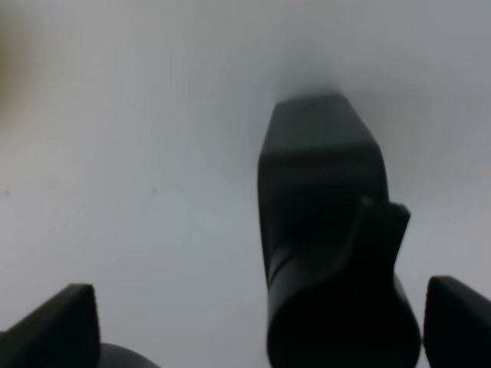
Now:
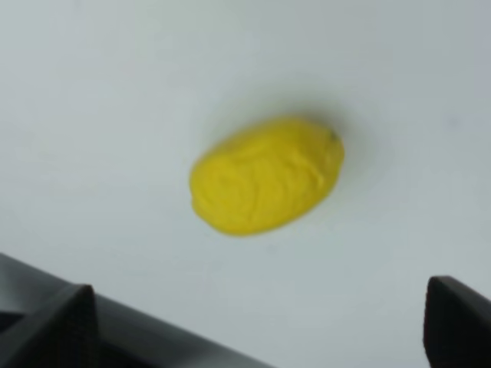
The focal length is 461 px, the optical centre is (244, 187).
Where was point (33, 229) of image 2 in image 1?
out of view
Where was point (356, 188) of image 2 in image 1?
[61, 80]
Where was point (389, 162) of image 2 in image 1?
[79, 35]
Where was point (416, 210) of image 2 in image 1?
[138, 82]
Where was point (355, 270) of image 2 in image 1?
[114, 181]
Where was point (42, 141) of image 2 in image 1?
out of view
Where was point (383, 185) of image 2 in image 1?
[87, 66]
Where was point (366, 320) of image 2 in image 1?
[158, 238]
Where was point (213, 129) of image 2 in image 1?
out of view
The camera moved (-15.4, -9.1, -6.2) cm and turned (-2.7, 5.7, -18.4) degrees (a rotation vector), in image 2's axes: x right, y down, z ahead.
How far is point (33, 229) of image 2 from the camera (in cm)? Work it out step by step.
In image 1: out of view, so can't triangulate
Estimated depth ≈ 30.5 cm
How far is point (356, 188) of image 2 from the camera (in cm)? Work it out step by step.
In image 1: (61, 80)
Lens distortion: small
With the camera's turn undone = (61, 80) rotated by (2.7, -5.7, 18.4) degrees = (53, -11)
Shift in x = 53 - 356 = -303 px
Pixels from centre = 53 - 244 = -191 px
Depth = (focal length × move right - pixels from centre × move ahead) / shift = (461 × (-15.4) - (-191) × (-6.2)) / (-303) = (-7099.4 - 1184.2) / (-303) = -8283.6 / (-303) = 27.3 cm
